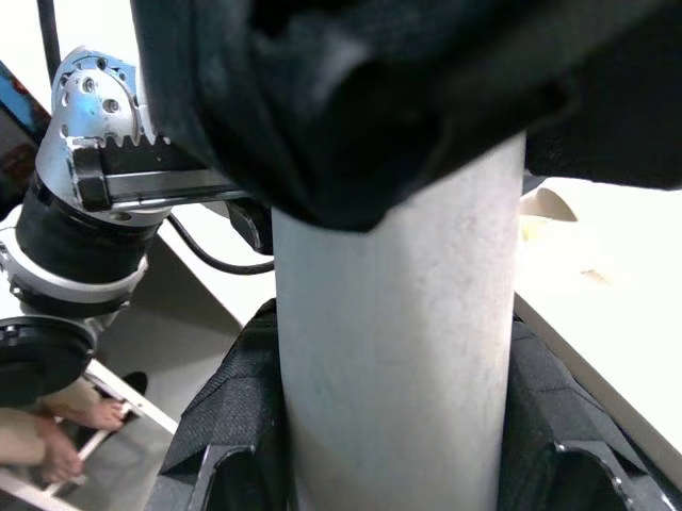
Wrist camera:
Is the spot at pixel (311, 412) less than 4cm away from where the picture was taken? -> No
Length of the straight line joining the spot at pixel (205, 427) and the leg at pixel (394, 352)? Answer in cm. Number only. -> 3.0
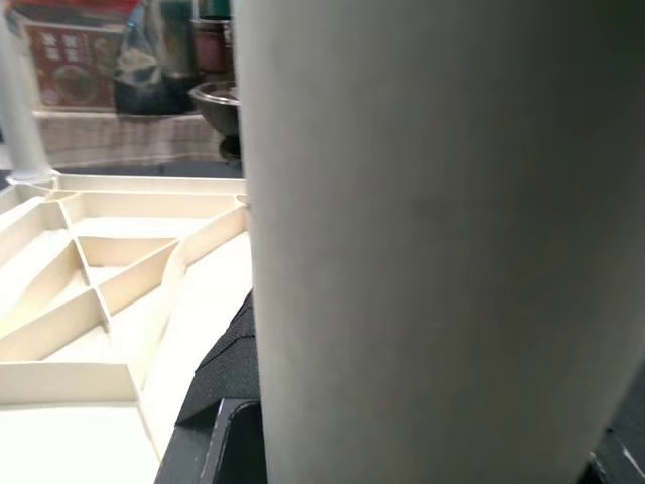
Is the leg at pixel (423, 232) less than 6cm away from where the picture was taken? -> Yes
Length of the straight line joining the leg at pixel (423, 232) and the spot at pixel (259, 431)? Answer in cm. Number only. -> 4.4
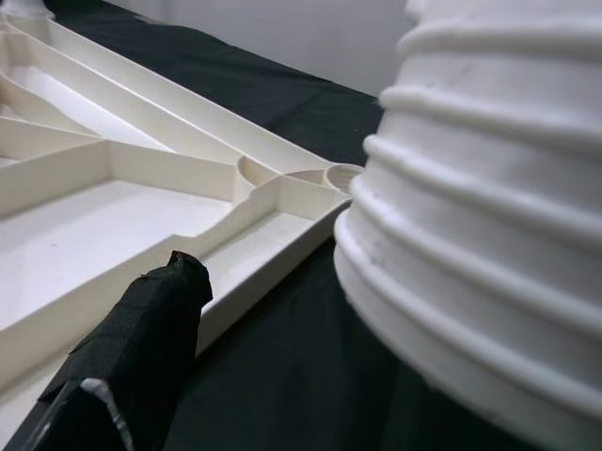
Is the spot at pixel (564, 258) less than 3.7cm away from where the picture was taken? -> No
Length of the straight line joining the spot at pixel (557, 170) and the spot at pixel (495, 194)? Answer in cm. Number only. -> 1.3
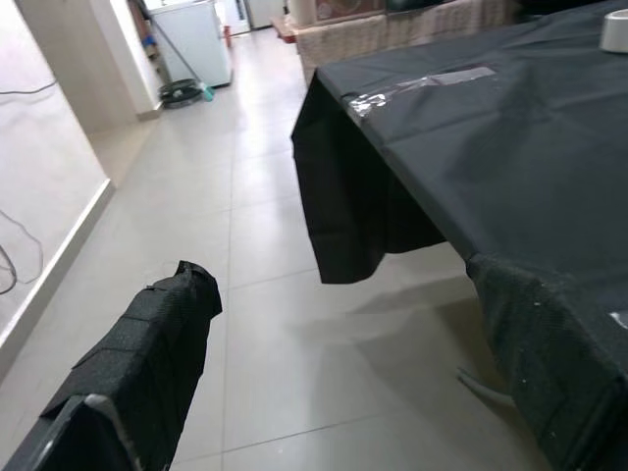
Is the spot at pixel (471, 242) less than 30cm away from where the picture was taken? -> Yes
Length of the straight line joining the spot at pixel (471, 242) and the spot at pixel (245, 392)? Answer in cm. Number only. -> 85.1
